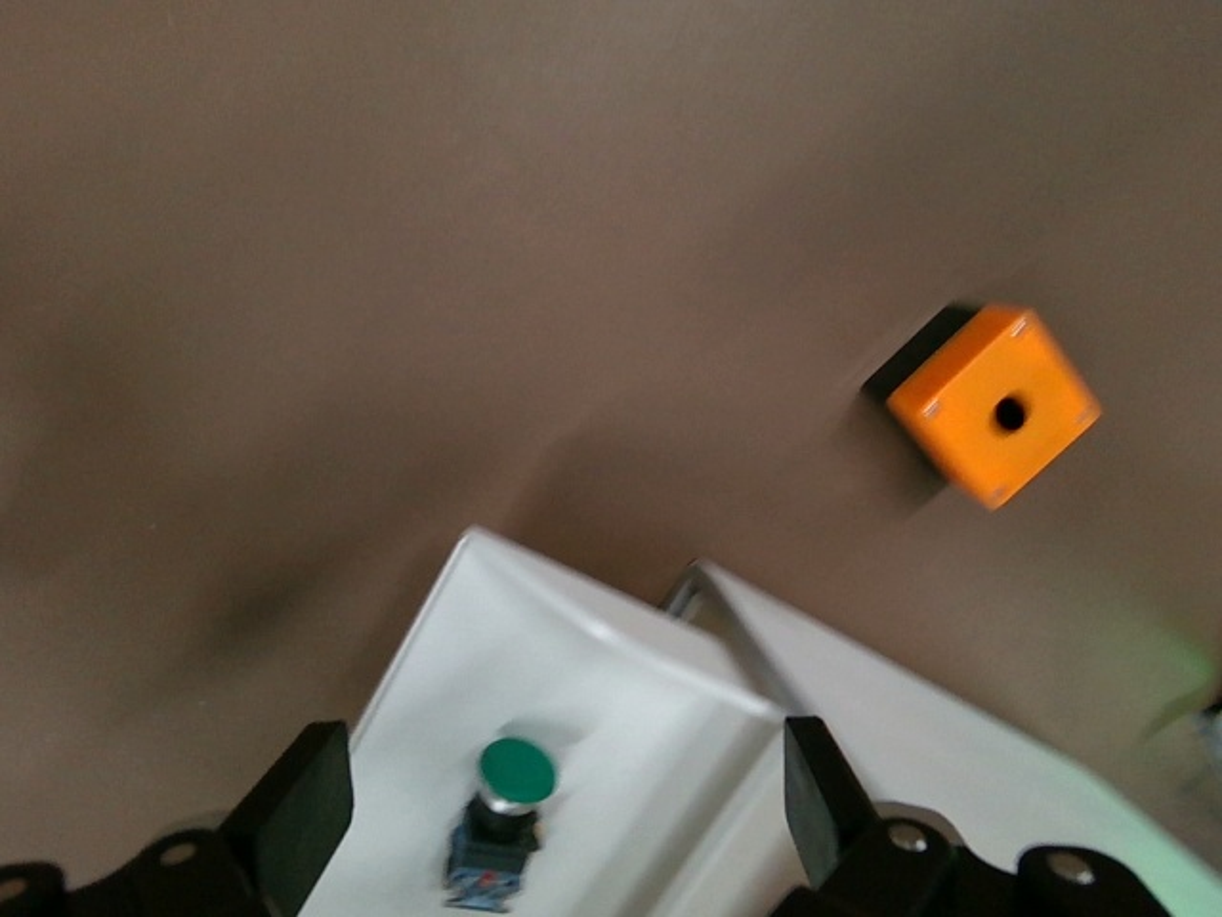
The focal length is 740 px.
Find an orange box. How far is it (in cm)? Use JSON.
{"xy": [995, 402], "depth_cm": 37.4}
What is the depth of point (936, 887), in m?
0.094
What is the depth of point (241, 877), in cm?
9.8
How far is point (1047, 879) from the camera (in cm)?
9.3
